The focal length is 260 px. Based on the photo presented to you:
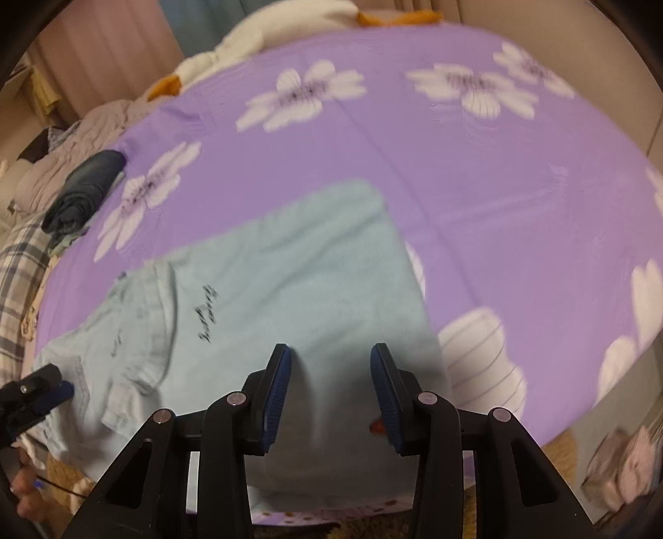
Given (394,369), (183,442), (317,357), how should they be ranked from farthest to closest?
(317,357) → (394,369) → (183,442)

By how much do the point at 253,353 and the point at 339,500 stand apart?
0.10 meters

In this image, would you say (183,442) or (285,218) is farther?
(285,218)

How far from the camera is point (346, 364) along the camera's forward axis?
0.12m

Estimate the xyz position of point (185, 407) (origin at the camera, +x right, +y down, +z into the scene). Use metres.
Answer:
(-0.097, 0.089, 0.131)

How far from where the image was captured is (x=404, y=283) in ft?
0.47

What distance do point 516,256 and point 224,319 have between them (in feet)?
0.64

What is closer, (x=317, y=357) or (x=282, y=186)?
(x=317, y=357)

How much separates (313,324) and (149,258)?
217mm

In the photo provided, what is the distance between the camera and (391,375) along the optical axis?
89 millimetres

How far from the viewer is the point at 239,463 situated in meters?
0.05

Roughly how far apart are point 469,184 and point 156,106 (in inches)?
38.63

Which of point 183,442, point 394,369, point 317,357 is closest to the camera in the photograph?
point 183,442

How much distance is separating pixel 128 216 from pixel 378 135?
15.24 inches

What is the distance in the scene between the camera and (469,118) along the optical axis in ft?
0.78

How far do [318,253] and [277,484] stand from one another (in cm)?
13.9

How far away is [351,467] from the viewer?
0.323ft

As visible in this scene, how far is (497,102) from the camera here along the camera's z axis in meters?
0.25

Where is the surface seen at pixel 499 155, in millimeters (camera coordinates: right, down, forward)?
(162, -114, 192)

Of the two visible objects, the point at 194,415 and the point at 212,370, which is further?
the point at 212,370

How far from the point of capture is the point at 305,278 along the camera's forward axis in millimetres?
151

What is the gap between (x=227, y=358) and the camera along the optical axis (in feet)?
0.45

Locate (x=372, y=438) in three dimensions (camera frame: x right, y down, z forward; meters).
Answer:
(0.020, 0.081, 0.103)
